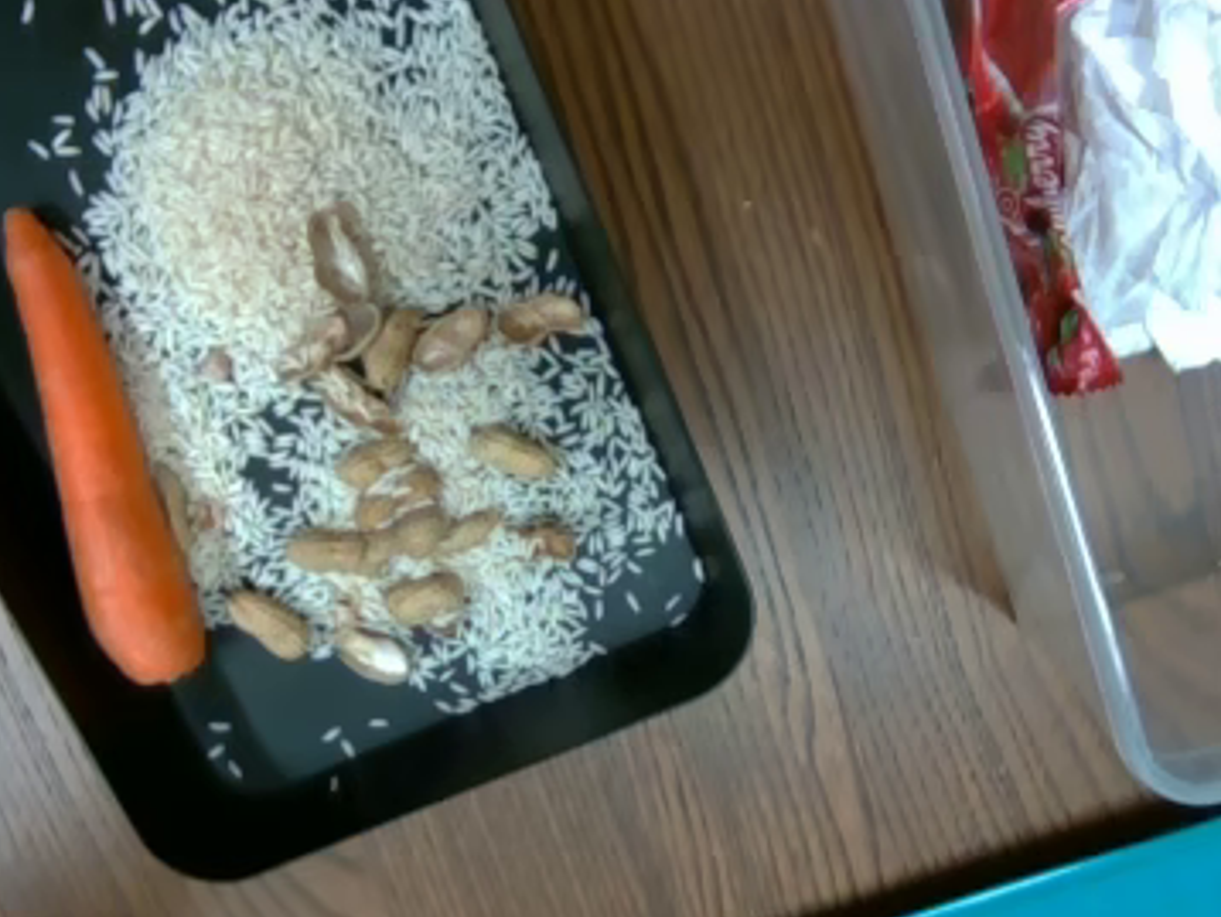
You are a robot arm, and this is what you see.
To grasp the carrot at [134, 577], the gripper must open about 2.2 centimetres.
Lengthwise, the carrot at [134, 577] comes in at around 13.4 centimetres.
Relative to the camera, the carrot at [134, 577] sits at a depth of 30.8 centimetres.
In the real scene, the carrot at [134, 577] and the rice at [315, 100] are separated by 13.9 centimetres, point to point.
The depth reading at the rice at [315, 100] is 29.6 centimetres.
